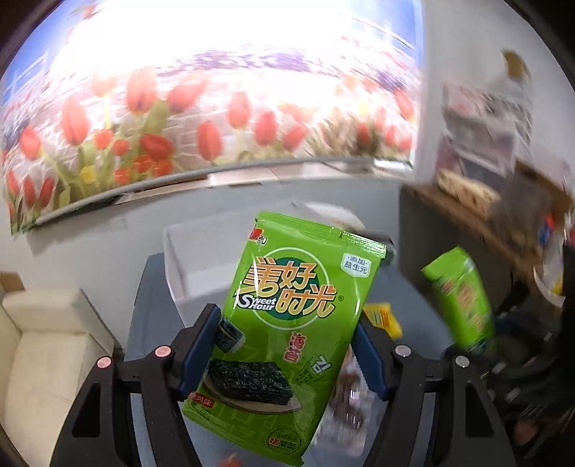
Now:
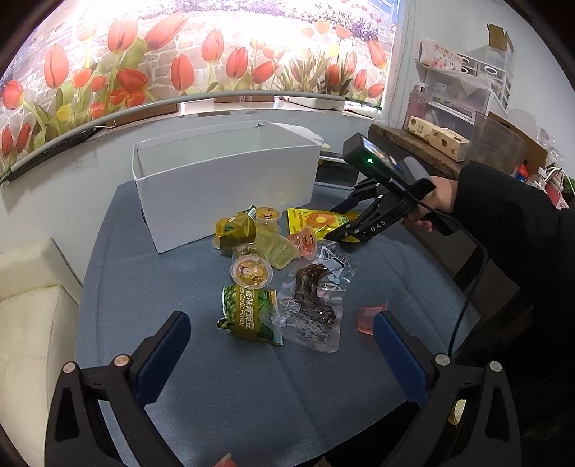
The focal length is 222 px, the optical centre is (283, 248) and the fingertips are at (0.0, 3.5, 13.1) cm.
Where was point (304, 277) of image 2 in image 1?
[339, 386]
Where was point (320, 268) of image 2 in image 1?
[353, 376]
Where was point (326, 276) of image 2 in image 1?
[358, 381]
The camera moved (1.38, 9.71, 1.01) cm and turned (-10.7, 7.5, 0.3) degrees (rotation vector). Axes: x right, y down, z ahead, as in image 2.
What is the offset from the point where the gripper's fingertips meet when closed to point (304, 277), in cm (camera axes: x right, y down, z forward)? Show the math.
In image 1: (339, 386)
Lens distortion: too large to triangulate
Estimated depth ≈ 27.1 cm
Right of the camera = (x − centre x) × depth / focal length = (304 − 283) × 27.1 / 222 = 2.6 cm
Down from the camera = (y − centre y) × depth / focal length = (277 − 248) × 27.1 / 222 = 3.5 cm
From the fingertips = (right, down, depth) − fingertips = (2.6, 3.5, 27.1) − (0.0, 3.5, 13.1) = (2.6, 0.0, 14.0) cm
If I closed now, would that point be between the fingertips? no
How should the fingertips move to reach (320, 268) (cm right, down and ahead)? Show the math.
In image 1: (353, 376)
Lens distortion: too large to triangulate
Estimated depth ≈ 28.4 cm
Right of the camera ≈ 4.8 cm
Down from the camera ≈ 2.7 cm
From the fingertips = (right, down, depth) − fingertips = (4.8, 2.7, 28.4) − (0.0, 3.5, 13.1) = (4.8, -0.8, 15.3) cm
If I closed now, would that point be between the fingertips? no
